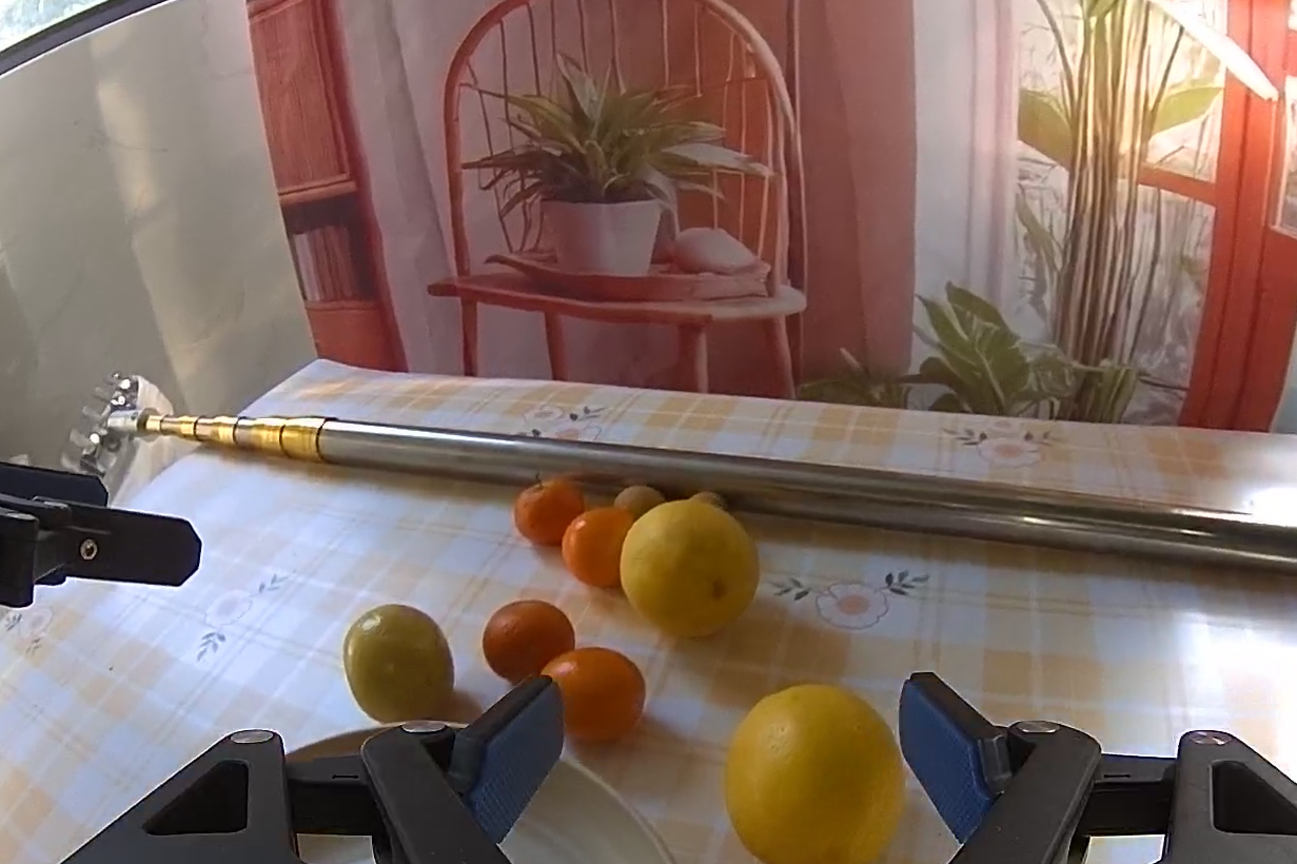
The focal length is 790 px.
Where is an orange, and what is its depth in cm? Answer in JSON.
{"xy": [601, 687], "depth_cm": 26.7}
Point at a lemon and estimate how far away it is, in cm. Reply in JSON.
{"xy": [811, 759], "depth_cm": 21.2}
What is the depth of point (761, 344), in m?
0.81
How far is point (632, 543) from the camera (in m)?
0.31
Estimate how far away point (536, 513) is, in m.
0.37
